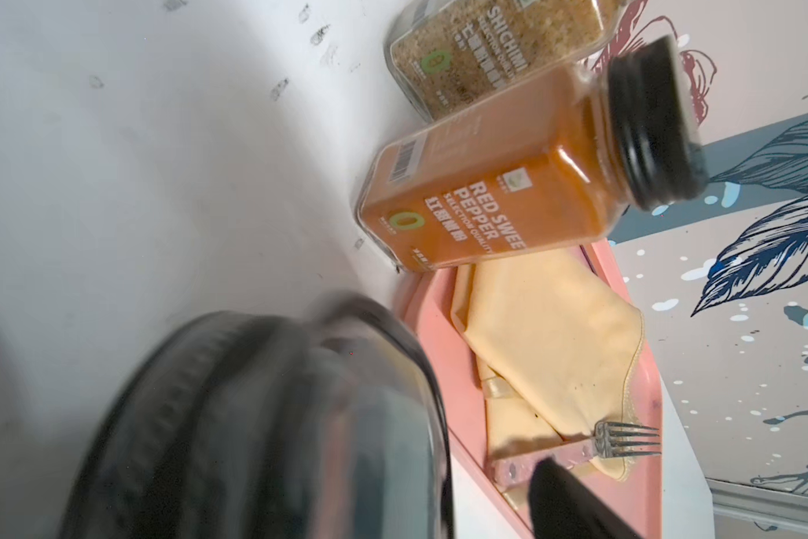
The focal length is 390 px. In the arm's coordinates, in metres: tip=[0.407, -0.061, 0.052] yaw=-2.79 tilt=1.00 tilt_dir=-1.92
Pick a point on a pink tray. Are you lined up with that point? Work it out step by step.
Pink tray: at (633, 497)
Going straight down, the gripper lands at: (267, 456)
Offset right in the image ≈ 0.380 m
Offset up in the image ≈ -0.086 m
Image right, in the arm's axes = (cos(yaw), sin(yaw)) = (cos(-2.79), sin(-2.79)) = (-0.939, -0.344)
Image up, in the arm's axes = (-sin(yaw), cos(yaw)) = (0.344, -0.939)
Move = offset right × image right + offset up × image up = 0.380 × (-0.939, -0.344) + (-0.086) × (0.344, -0.939) = (-0.386, -0.050) m
Goal = tip + move = (0.407, -0.061) + (-0.386, -0.050) = (0.021, -0.111) m
Length of the move = √((-0.386)² + (-0.050)²) = 0.389 m
Lined up (within 0.02 m)? 0.389 ≥ 0.02, so no
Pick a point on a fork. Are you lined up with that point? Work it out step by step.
Fork: at (618, 439)
Going straight down, the gripper lands at: (267, 456)
Offset right in the image ≈ 0.310 m
Offset up in the image ≈ -0.029 m (measured parallel to the ground, though from here the point appears above the landing spot)
Image right, in the arm's axes = (cos(yaw), sin(yaw)) = (cos(-2.79), sin(-2.79)) = (-0.939, -0.344)
Image up, in the arm's axes = (-sin(yaw), cos(yaw)) = (0.344, -0.939)
Move = offset right × image right + offset up × image up = 0.310 × (-0.939, -0.344) + (-0.029) × (0.344, -0.939) = (-0.301, -0.079) m
Goal = tip + move = (0.407, -0.061) + (-0.301, -0.079) = (0.106, -0.140) m
Length of the move = √((-0.301)² + (-0.079)²) = 0.311 m
Lined up (within 0.02 m)? 0.311 ≥ 0.02, so no
